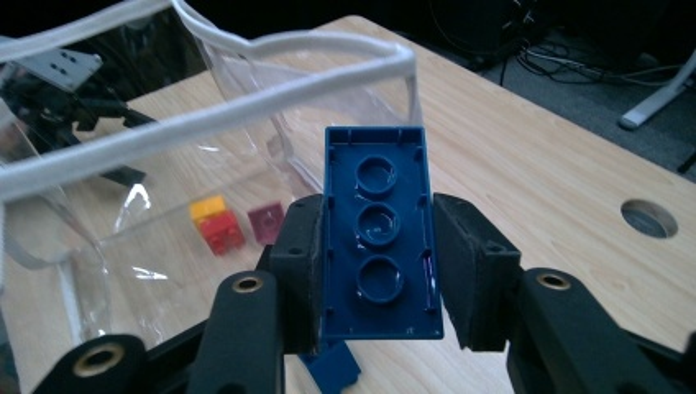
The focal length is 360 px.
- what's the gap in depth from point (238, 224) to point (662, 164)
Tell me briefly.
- About 92.9 centimeters further away.
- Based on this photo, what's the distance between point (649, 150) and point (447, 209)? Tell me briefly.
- 168.1 centimeters or so.
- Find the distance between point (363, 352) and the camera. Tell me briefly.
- 27.7 centimeters from the camera.
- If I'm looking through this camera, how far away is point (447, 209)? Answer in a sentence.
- That's 8.7 centimeters.
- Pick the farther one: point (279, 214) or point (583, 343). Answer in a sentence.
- I'd go with point (279, 214).
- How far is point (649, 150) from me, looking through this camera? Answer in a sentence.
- It's 133.4 centimeters away.
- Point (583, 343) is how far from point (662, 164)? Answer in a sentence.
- It's about 166.4 centimeters.
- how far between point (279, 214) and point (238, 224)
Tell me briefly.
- 5.0 centimeters or so.
